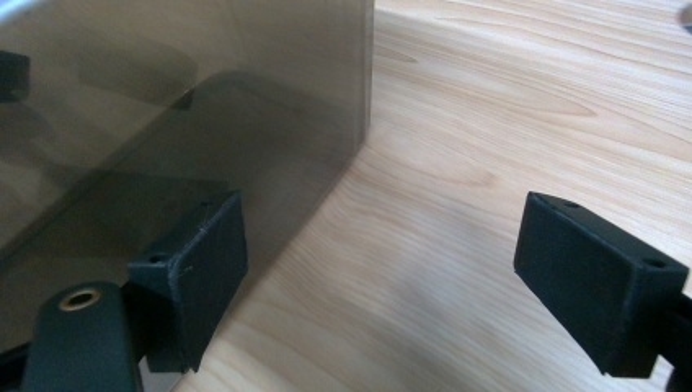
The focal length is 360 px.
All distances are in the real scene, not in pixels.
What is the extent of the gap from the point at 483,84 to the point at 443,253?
0.106 meters

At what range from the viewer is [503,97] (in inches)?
7.37

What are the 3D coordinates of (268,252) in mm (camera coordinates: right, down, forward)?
(-32, 23, 148)

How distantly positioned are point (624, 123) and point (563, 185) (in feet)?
0.165

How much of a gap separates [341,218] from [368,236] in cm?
1.5

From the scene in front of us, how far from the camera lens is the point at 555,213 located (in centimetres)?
8.4

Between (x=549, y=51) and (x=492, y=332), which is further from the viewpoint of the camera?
(x=549, y=51)

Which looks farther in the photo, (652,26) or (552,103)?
(652,26)

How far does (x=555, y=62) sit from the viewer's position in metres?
0.197

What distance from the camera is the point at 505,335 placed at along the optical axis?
0.124m

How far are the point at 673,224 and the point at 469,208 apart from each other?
0.077 meters

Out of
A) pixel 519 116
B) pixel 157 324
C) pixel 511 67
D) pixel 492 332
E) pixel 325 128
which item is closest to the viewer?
pixel 157 324

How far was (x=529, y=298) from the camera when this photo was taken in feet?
0.427

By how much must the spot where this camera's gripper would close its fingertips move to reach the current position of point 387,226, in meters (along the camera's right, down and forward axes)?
(0.010, 0.005, 0.042)

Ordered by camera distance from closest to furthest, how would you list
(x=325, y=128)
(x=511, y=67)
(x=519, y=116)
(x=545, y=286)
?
(x=545, y=286) < (x=325, y=128) < (x=519, y=116) < (x=511, y=67)

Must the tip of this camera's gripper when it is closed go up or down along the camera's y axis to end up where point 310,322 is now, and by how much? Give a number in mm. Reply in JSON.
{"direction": "down", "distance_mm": 40}

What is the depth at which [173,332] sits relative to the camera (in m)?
0.064

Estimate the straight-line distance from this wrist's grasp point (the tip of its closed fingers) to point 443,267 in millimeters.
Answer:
46

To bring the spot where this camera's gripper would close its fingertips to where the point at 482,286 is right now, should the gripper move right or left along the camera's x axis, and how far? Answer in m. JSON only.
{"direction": "right", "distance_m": 0.043}

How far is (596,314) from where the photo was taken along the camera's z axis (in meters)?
0.071

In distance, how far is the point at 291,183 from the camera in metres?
0.142

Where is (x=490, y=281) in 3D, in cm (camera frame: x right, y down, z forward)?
(5.6, 3.2, 13.5)

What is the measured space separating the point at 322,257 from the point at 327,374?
4.5 centimetres

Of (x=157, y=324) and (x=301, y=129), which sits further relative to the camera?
(x=301, y=129)

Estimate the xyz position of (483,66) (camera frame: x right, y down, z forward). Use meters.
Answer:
(0.080, -0.075, 0.202)

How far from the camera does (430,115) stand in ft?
0.612

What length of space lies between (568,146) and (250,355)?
16.6 centimetres
